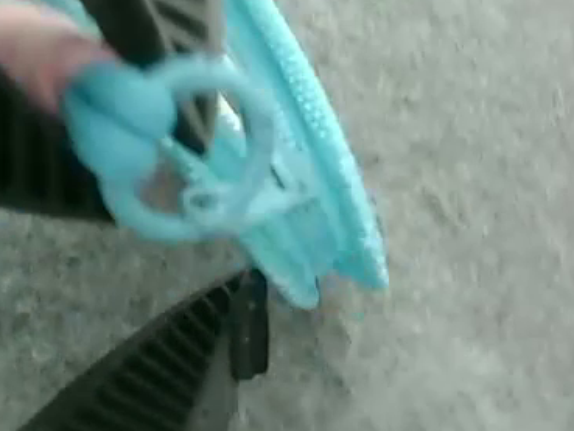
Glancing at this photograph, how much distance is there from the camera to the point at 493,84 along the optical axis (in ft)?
1.285

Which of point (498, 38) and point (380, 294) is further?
point (498, 38)

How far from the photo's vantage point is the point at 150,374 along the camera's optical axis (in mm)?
101

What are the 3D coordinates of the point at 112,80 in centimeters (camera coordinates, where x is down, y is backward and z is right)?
(-1.7, -9.0, -2.2)

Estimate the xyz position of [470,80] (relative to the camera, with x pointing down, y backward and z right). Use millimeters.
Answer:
(-76, -386, 103)

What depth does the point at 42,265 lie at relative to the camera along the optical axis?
0.857ft

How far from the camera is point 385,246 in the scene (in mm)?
323

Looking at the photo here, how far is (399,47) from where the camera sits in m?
0.371

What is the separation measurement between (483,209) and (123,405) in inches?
11.36

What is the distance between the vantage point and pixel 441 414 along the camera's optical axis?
30.4 cm

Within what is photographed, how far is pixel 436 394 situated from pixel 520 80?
0.198m

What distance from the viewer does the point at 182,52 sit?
9.9cm

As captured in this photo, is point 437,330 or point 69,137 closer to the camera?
point 69,137

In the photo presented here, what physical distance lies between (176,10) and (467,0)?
35.2cm

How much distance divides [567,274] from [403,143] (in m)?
0.111

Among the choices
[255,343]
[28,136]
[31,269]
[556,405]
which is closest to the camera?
[28,136]

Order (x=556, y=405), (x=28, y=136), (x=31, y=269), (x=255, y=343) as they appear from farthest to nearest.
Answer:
(x=556, y=405) → (x=31, y=269) → (x=255, y=343) → (x=28, y=136)

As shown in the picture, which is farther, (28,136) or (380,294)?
(380,294)

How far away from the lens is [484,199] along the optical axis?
1.174 ft

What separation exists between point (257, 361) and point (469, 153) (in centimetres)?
26.8

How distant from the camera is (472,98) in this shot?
380 mm

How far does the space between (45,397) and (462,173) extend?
221 mm

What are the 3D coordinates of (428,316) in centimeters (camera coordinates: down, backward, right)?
(4.6, -31.9, 6.4)
